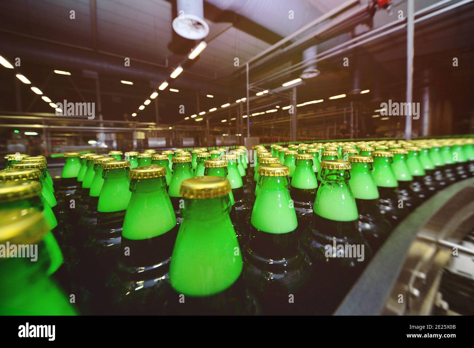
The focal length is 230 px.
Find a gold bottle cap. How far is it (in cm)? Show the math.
Position in the image: (205, 187)
Edge pixels: (179, 189), (230, 186)
Apparent size = sqrt((230 - 179)^2 + (189 - 186)^2) = 51 px
Real size: about 3.3 cm
Distance = focal length * real size / apparent size = 230 * 3.3 / 51 = 14.9 cm
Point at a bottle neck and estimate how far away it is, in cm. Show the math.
Position in the image: (209, 259)
Edge pixels: (199, 296), (211, 198)
Apparent size = sqrt((211 - 199)^2 + (296 - 198)^2) = 99 px
Real size: about 6.6 cm
Distance = focal length * real size / apparent size = 230 * 6.6 / 99 = 15.3 cm
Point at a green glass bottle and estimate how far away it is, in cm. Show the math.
Position in the image: (334, 238)
Edge pixels: (331, 312), (334, 160)
Apparent size = sqrt((334 - 331)^2 + (312 - 160)^2) = 152 px
Real size: about 14.8 cm
Distance = focal length * real size / apparent size = 230 * 14.8 / 152 = 22.4 cm
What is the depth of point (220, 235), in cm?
15.6
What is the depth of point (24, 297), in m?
0.13
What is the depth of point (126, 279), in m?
0.17
